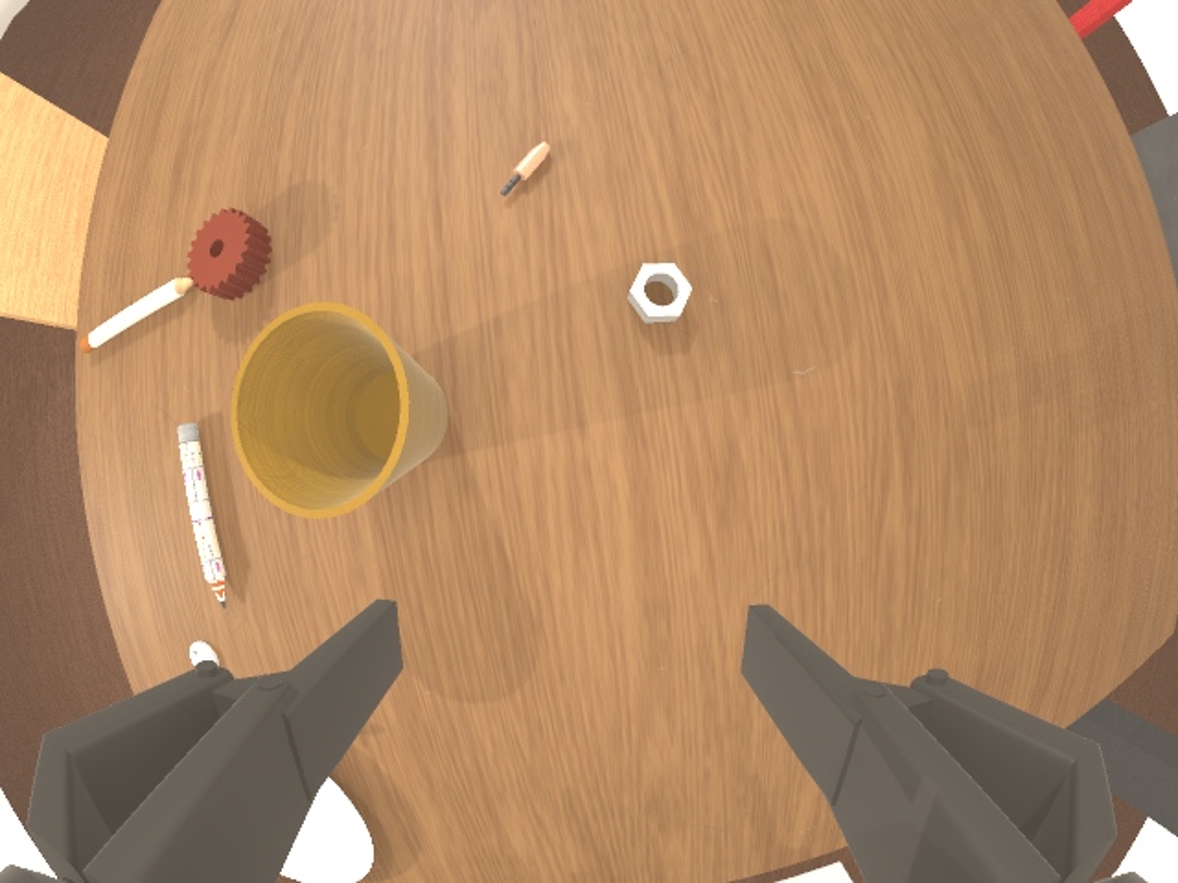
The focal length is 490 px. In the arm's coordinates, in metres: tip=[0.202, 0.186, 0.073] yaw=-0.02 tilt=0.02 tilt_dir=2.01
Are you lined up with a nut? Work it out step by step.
Nut: at (667, 278)
Where the gripper would land: (574, 546)
Offset right in the image ≈ 0.041 m
Offset up in the image ≈ 0.129 m
Image right, in the arm's axes = (cos(yaw), sin(yaw)) = (cos(-0.02), sin(-0.02)) = (1.000, -0.020)
Image up, in the arm's axes = (-sin(yaw), cos(yaw)) = (0.020, 1.000)
Move = offset right × image right + offset up × image up = 0.041 × (1.000, -0.020) + 0.129 × (0.020, 1.000) = (0.044, 0.128) m
New position = tip + move = (0.202, 0.186) + (0.044, 0.128) = (0.246, 0.314) m
Distance to move = √(0.044² + 0.128²) = 0.135 m
Lined up (within 0.02 m)? 0.135 ≥ 0.02, so no
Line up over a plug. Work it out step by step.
Plug: at (527, 166)
Where the gripper would land: (574, 546)
Offset right in the image ≈ -0.028 m
Offset up in the image ≈ 0.189 m
Image right, in the arm's axes = (cos(yaw), sin(yaw)) = (cos(-0.02), sin(-0.02)) = (1.000, -0.020)
Image up, in the arm's axes = (-sin(yaw), cos(yaw)) = (0.020, 1.000)
Move = offset right × image right + offset up × image up = -0.028 × (1.000, -0.020) + 0.189 × (0.020, 1.000) = (-0.024, 0.190) m
New position = tip + move = (0.202, 0.186) + (-0.024, 0.190) = (0.178, 0.376) m
Distance to move = √((-0.024)² + 0.190²) = 0.192 m
Already lined up (within 0.02 m)? 0.192 ≥ 0.02, so no
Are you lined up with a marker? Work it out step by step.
Marker: at (201, 508)
Where the gripper would land: (574, 546)
Offset right in the image ≈ -0.214 m
Offset up in the image ≈ 0.008 m
Image right, in the arm's axes = (cos(yaw), sin(yaw)) = (cos(-0.02), sin(-0.02)) = (1.000, -0.020)
Image up, in the arm's axes = (-sin(yaw), cos(yaw)) = (0.020, 1.000)
Move = offset right × image right + offset up × image up = -0.214 × (1.000, -0.020) + 0.008 × (0.020, 1.000) = (-0.214, 0.012) m
New position = tip + move = (0.202, 0.186) + (-0.214, 0.012) = (-0.012, 0.198) m
Distance to move = √((-0.214)² + 0.012²) = 0.214 m
Lined up (within 0.02 m)? 0.214 ≥ 0.02, so no
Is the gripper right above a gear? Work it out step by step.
Gear: at (236, 258)
Where the gripper would land: (574, 546)
Offset right in the image ≈ -0.184 m
Offset up in the image ≈ 0.144 m
Image right, in the arm's axes = (cos(yaw), sin(yaw)) = (cos(-0.02), sin(-0.02)) = (1.000, -0.020)
Image up, in the arm's axes = (-sin(yaw), cos(yaw)) = (0.020, 1.000)
Move = offset right × image right + offset up × image up = -0.184 × (1.000, -0.020) + 0.144 × (0.020, 1.000) = (-0.181, 0.148) m
New position = tip + move = (0.202, 0.186) + (-0.181, 0.148) = (0.021, 0.334) m
Distance to move = √((-0.181)² + 0.148²) = 0.234 m
Lined up (within 0.02 m)? 0.234 ≥ 0.02, so no
